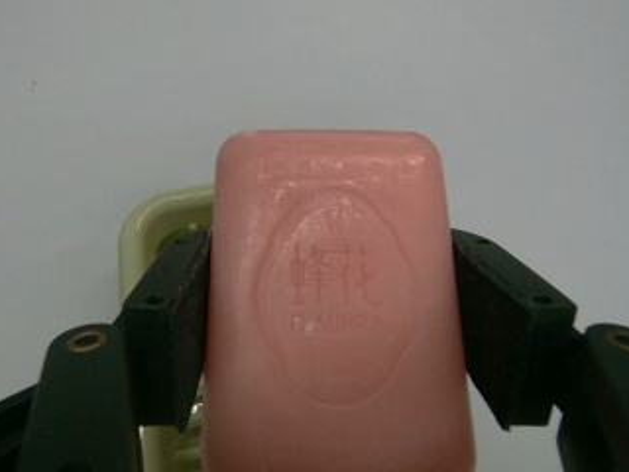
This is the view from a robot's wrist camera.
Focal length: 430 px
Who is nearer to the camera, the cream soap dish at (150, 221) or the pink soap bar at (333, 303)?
The pink soap bar, it seems.
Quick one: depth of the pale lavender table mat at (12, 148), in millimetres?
I'd estimate 188 mm.
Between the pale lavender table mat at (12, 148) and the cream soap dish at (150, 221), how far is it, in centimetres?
About 10.2 cm.
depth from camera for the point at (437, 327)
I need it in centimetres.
The camera is 8.2 cm from the point at (437, 327).
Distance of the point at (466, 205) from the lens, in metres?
The depth is 0.199 m.
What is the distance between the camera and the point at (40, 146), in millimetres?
Maybe 190 mm.
